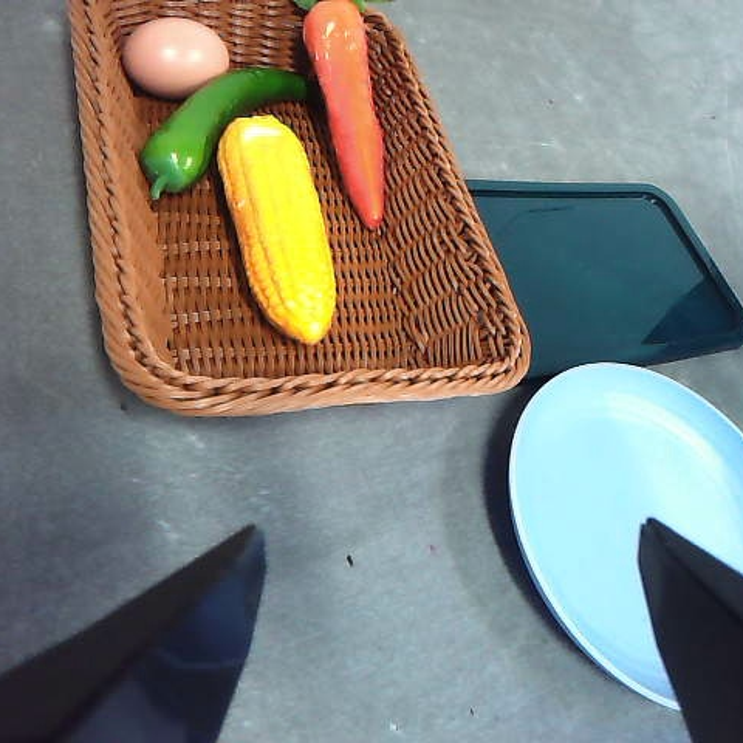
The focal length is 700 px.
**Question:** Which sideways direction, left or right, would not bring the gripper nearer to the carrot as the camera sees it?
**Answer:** right

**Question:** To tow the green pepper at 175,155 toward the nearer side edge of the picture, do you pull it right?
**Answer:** no

